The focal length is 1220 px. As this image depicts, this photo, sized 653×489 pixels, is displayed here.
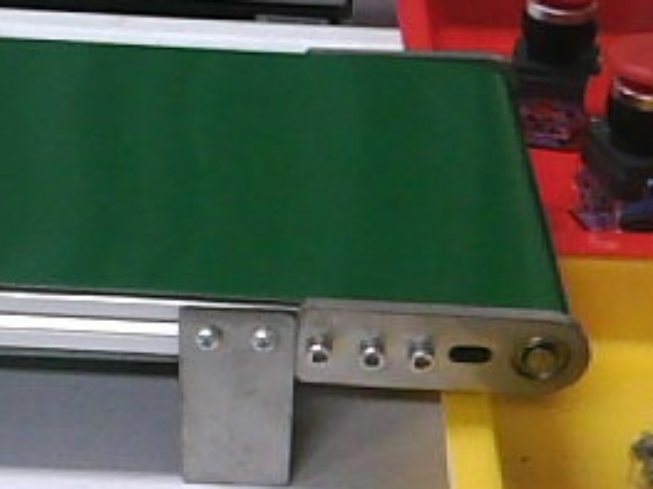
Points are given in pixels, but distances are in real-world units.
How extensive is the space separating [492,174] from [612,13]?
0.270m

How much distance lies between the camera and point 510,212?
1.242 ft

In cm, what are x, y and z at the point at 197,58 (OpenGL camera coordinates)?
(-4.7, 6.8, -44.8)

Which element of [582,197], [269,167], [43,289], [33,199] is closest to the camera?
[43,289]

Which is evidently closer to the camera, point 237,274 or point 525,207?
point 237,274

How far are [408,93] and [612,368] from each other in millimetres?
119

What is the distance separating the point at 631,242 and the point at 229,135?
0.146 m

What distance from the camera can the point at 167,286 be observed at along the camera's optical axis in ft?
1.108

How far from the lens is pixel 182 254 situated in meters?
0.350

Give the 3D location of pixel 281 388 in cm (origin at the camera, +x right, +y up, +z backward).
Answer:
(-1.3, -4.1, -34.8)

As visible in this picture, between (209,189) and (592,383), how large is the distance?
14.7 centimetres

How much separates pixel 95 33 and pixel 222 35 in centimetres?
6.4

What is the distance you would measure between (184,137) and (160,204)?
0.040m

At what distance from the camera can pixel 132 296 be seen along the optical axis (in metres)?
0.335

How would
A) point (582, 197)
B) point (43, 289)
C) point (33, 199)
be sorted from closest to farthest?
1. point (43, 289)
2. point (33, 199)
3. point (582, 197)

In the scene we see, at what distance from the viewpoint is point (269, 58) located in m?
0.452

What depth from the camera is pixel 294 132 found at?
410mm

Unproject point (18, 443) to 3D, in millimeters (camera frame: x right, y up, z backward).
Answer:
(-97, -63, -381)

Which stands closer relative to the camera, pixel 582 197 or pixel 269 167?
pixel 269 167

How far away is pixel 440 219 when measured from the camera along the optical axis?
0.373m

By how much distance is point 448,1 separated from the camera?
63.0cm

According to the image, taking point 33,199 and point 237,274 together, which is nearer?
point 237,274

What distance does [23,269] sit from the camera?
339mm
